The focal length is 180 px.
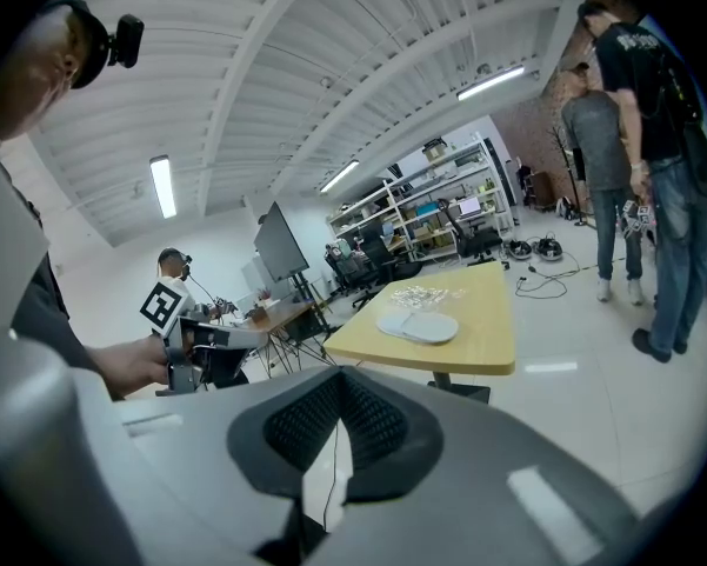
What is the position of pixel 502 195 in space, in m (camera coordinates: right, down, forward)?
(2.449, -1.394, 2.241)

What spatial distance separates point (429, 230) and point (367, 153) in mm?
2146

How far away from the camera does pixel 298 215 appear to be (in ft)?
12.753

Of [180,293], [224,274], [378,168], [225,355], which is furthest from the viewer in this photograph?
[378,168]

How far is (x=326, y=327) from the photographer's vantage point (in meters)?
2.289

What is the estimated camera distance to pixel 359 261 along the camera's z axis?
9.946 feet

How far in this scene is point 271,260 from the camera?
2183 mm

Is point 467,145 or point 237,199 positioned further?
point 237,199

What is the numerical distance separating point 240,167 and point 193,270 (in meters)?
1.824

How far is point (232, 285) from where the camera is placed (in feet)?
8.931

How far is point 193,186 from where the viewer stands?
6.235 ft

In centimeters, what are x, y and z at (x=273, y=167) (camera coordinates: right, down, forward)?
(-142.9, -208.4, 268.0)

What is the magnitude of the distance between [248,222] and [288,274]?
2.068 metres

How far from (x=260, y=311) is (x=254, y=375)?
111.5cm

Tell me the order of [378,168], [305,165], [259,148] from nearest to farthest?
[259,148]
[305,165]
[378,168]

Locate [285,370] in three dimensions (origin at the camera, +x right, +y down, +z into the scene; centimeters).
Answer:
(-82.6, 107.3, 196.8)

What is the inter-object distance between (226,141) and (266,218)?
51.31 inches

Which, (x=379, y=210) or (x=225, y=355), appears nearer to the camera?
(x=225, y=355)

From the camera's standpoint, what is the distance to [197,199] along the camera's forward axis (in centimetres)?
221.6

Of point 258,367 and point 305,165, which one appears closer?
point 258,367

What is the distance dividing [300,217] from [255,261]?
1.886m

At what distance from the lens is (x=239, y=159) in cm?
201.2

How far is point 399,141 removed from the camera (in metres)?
3.122
